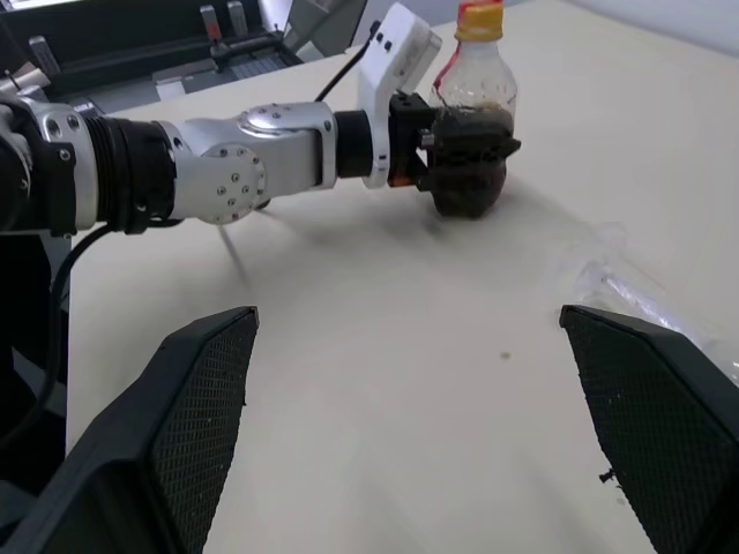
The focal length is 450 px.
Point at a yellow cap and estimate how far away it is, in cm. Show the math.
Location: (480, 17)
Opposite edges: (457, 20), (501, 20)
Span in pixels = 501 − 457 = 44 px
Actual span ≈ 3.0 cm
Depth = focal length × actual span / span in pixels = 450 × 3.0 / 44 = 30.7 cm
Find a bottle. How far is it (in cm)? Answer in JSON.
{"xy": [476, 87], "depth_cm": 32.8}
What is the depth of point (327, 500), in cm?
23.7
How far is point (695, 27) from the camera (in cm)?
58.8
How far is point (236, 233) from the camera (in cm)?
40.1
